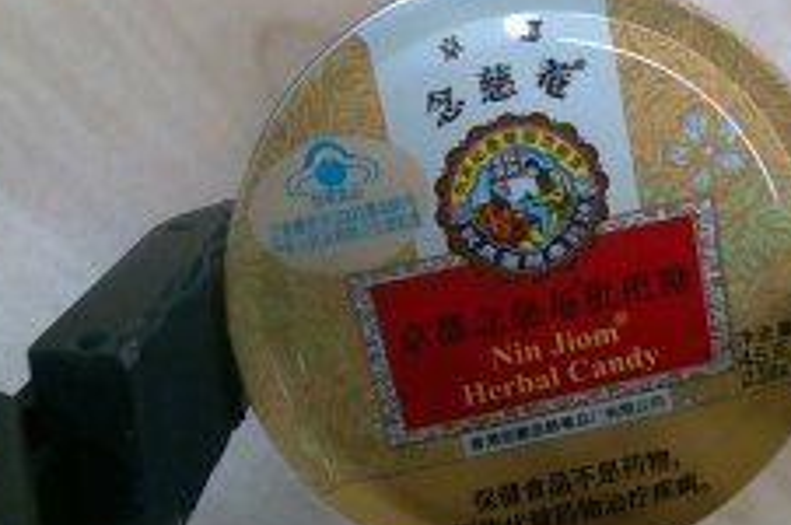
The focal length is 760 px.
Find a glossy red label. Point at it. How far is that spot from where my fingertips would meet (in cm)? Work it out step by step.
Where the fingertips would meet: at (523, 264), depth ≈ 11.2 cm
Glossy red label: at (551, 341), depth ≈ 8.1 cm
Forward = object depth - fingertip depth = 8.1 - 11.2 = -3.1 cm
Right of the fingertips ≈ 0.0 cm
Down from the fingertips ≈ 0.6 cm
Total distance = √(forward² + right² + down²) = √((-3.1)² + 0.0² + 0.6²) = 3.2 cm
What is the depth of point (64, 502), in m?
0.069
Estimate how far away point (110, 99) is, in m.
0.120
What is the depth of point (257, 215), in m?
0.078
